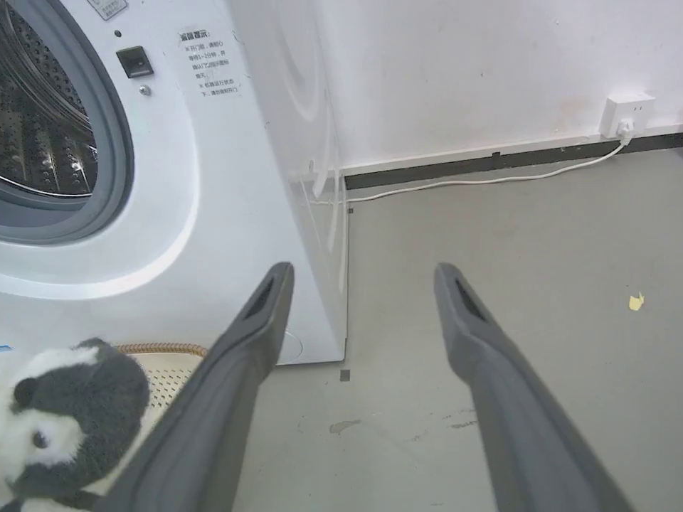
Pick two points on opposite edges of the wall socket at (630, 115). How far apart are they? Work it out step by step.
True size ≈ 10.9 cm
Endpoints: (603, 115), (651, 115)
Apparent size = 651 - 603 = 48 px
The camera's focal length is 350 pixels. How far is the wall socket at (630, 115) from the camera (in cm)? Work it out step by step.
Distance = focal length * true size / apparent size = 350 * 10.9 / 48 = 79.5 cm
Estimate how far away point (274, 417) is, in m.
0.54
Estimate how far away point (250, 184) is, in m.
0.33
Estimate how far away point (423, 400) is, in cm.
52.4
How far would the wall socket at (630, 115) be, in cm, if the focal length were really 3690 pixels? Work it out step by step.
Distance = focal length * true size / apparent size = 3690 * 10.9 / 48 = 837.9 cm
